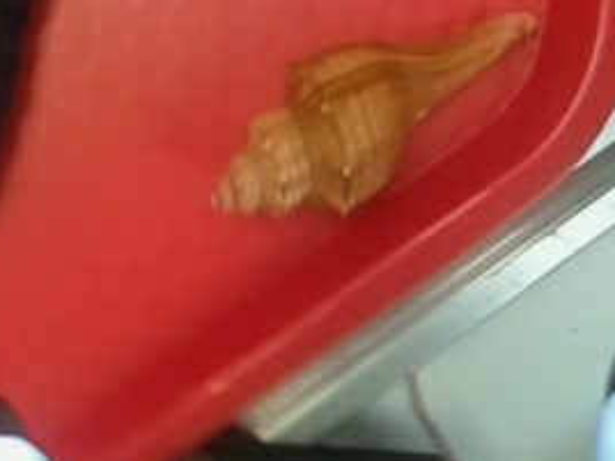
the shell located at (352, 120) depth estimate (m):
0.155
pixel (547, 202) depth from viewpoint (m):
0.183
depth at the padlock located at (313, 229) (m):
No padlock in view
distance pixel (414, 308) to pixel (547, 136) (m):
0.052
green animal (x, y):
Not in this picture
